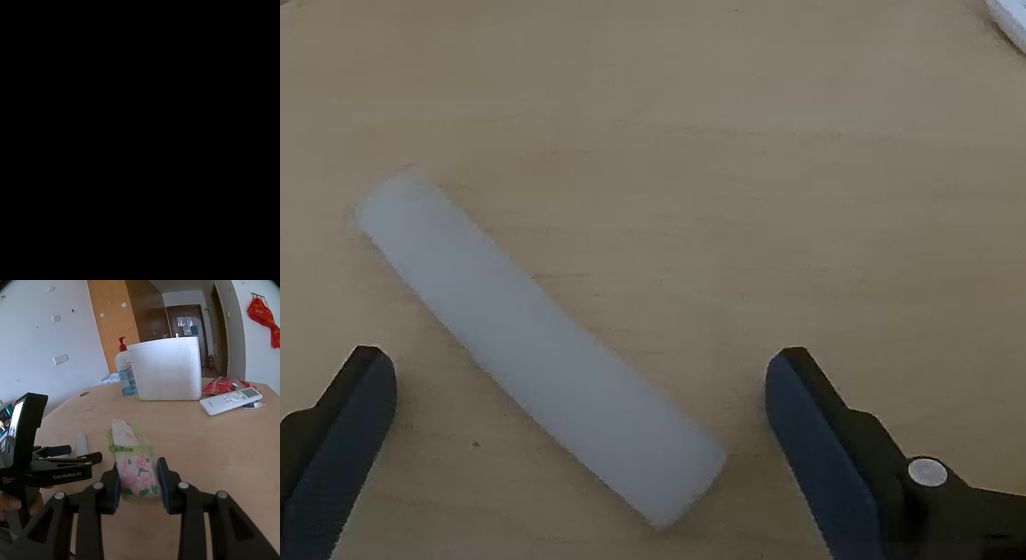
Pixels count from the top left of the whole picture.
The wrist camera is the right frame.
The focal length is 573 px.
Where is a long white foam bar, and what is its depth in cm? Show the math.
Position in the image: (535, 344)
Endpoints: (499, 386), (564, 313)
Span in the image = sqrt((564 - 499)^2 + (386 - 313)^2) = 98 px
Physical span: about 2.2 cm
Distance = focal length * physical span / span in the image = 573 * 2.2 / 98 = 12.9 cm
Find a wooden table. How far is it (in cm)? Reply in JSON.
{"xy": [668, 111], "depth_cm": 17.7}
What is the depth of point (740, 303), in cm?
13.4
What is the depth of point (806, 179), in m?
0.160
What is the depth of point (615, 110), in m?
0.177
